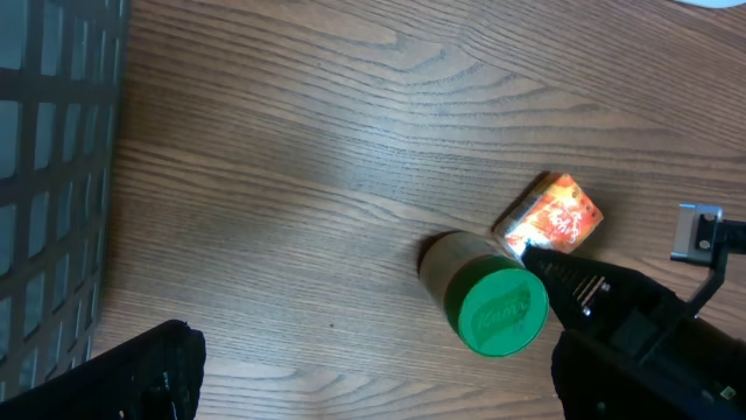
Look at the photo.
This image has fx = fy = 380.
the orange plastic packet side relative to gripper (left/right) - Right.
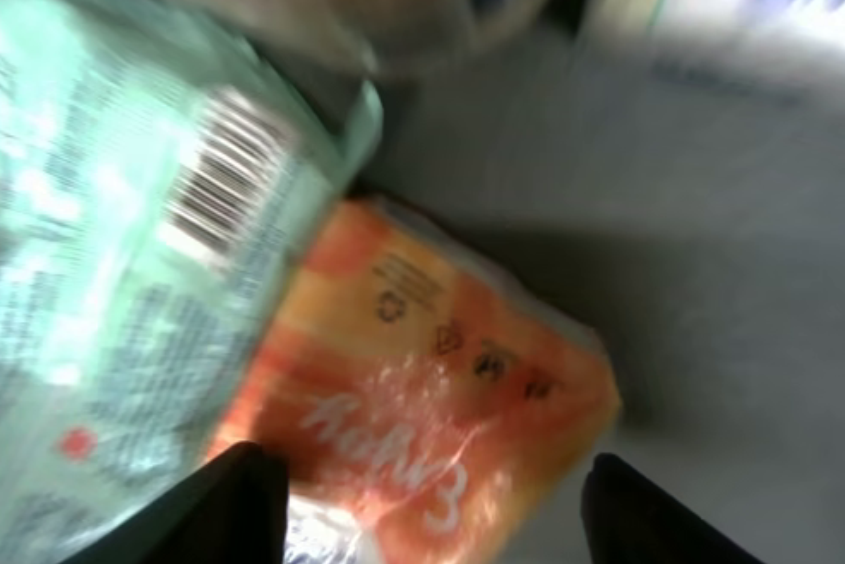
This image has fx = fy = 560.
the white-and-green package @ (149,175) side relative to gripper (left/right) - Left.
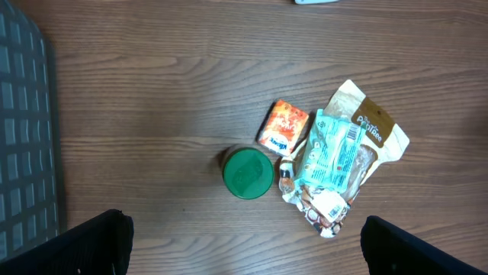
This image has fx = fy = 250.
the teal packet side relative to gripper (left/right) - Right.
